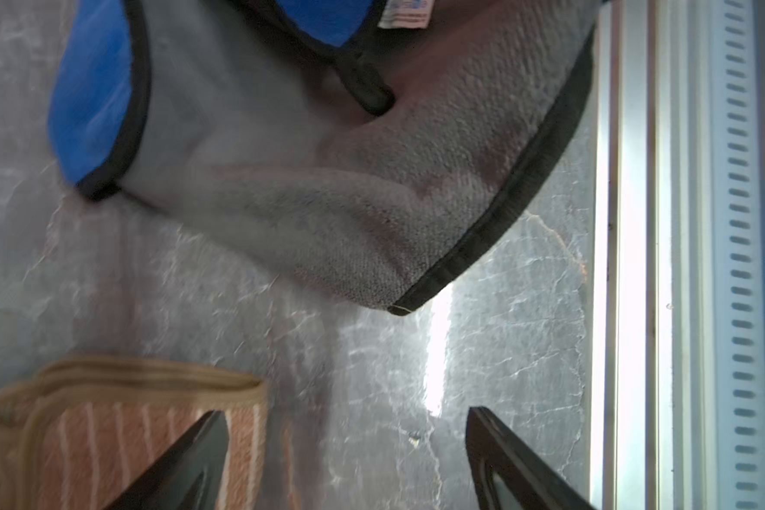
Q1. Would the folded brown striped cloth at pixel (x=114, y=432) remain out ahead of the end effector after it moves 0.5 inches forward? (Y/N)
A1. Y.

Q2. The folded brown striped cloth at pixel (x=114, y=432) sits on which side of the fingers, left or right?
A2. From what I can see, left.

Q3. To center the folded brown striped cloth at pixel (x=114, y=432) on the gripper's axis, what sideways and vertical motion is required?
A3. Move the gripper 4.5 inches to the left and 1.9 inches down.

